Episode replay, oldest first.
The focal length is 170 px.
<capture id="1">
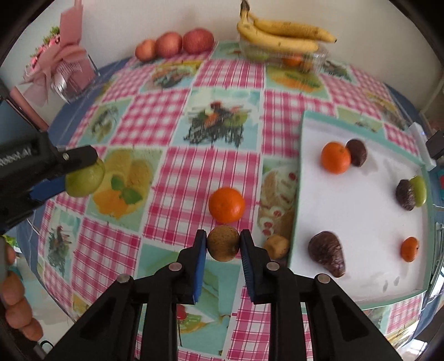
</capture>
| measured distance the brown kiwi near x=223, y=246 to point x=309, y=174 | 13.5 cm |
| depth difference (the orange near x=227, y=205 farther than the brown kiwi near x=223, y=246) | 4.5 cm |
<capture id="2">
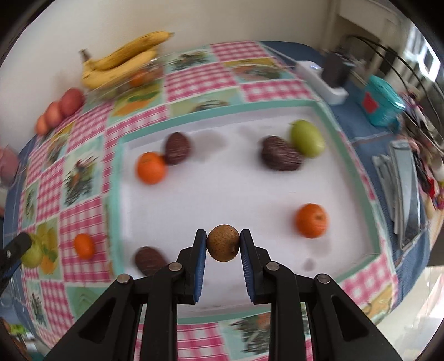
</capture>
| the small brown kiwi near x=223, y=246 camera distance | 10.9 cm |
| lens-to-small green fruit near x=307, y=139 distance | 16.7 cm |
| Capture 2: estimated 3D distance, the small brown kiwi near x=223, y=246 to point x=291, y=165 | 11.8 cm |
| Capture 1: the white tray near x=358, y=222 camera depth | 15.1 cm |
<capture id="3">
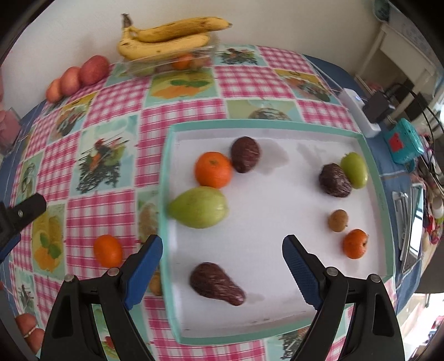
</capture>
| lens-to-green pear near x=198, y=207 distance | 13.8 cm |
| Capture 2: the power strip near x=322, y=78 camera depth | 21.5 cm |
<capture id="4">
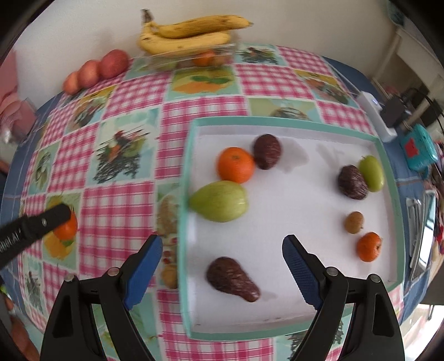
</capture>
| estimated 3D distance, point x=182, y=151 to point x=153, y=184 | 5.3 cm |
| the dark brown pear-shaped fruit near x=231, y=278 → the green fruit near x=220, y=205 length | 6.1 cm |
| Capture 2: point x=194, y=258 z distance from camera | 8.3 cm |
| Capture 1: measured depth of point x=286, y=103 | 21.7 cm |
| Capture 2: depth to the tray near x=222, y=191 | 18.5 cm |
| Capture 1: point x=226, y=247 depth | 10.7 cm |
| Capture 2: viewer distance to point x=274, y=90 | 23.2 cm |
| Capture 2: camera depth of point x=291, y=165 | 17.3 cm |
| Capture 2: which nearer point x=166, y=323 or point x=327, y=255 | point x=166, y=323 |
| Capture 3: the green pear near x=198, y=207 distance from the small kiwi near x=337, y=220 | 14.9 cm |
